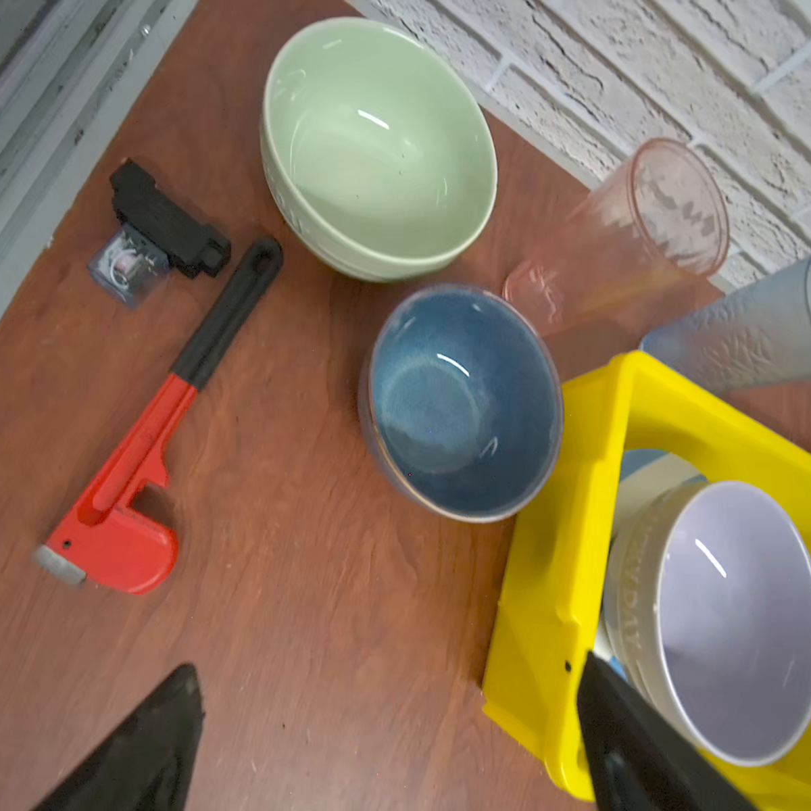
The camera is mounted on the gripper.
In the camera image, which side of the blue bowl at column 459, row 386 is the gripper on: left or right? -> left
Up or down in the image: which way must the pale green bowl at column 374, row 139 move to reach the blue bowl at column 459, row 386? -> down
